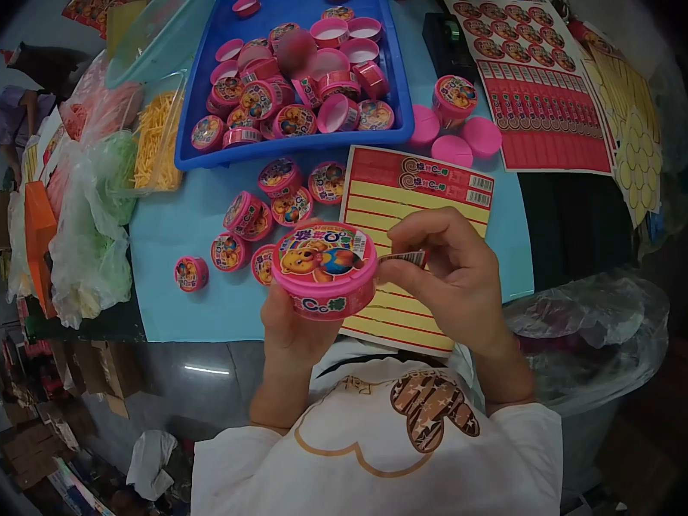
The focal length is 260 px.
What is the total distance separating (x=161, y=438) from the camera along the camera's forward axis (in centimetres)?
111.9

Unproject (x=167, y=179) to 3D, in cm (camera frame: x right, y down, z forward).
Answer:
(-32.9, -15.1, 39.8)

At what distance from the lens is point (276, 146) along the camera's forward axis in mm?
343

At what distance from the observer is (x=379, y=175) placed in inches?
13.72

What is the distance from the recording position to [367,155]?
0.333 m

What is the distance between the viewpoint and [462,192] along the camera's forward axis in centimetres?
33.9

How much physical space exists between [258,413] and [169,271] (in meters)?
0.322

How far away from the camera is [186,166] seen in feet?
1.157

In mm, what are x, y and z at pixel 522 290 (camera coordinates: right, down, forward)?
(286, 50, 351)

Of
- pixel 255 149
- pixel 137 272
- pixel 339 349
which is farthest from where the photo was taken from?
pixel 137 272

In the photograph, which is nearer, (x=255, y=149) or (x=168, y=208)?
(x=255, y=149)

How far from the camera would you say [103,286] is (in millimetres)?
411

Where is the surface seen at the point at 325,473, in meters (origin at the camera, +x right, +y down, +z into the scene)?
(-0.013, 0.181, 0.167)

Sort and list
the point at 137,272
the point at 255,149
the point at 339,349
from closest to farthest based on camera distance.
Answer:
the point at 255,149, the point at 339,349, the point at 137,272

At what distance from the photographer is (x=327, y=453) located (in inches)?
7.23

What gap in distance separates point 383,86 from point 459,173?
169 mm

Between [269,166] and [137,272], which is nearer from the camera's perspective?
[269,166]

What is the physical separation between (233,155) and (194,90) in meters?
0.179

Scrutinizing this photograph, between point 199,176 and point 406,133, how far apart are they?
367 mm

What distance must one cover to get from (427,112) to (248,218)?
1.033ft

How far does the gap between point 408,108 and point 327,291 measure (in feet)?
0.933

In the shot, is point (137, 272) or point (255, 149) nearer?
point (255, 149)

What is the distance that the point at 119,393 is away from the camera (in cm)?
112.3
